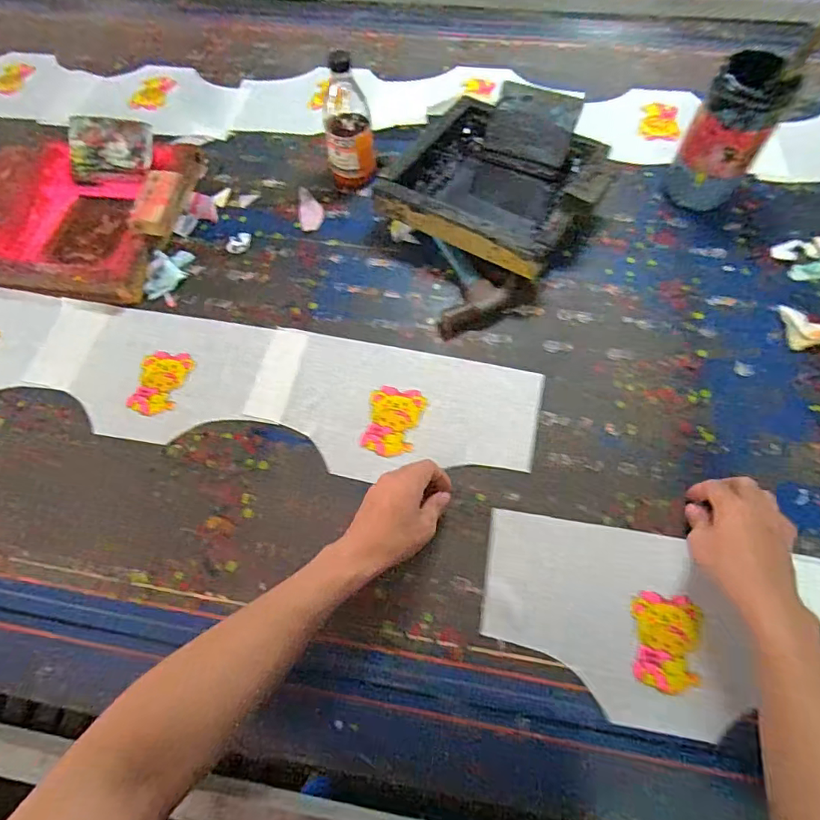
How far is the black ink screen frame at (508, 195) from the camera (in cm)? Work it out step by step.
Edges: (420, 133), (595, 210)
Actual size ≈ 26.9 cm
Apparent size = √((595 − 420)² + (210 − 133)²) = 191 px
Focal length ≈ 500 px
Distance = focal length × actual size ÷ apparent size = 500 × 26.9 ÷ 191 = 70.4 cm
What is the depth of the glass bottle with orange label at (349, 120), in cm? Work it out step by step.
Edges: (337, 49), (354, 191)
Actual size ≈ 19.8 cm
Apparent size = √((354 − 337)² + (191 − 49)²) = 143 px
Distance = focal length × actual size ÷ apparent size = 500 × 19.8 ÷ 143 = 69.2 cm
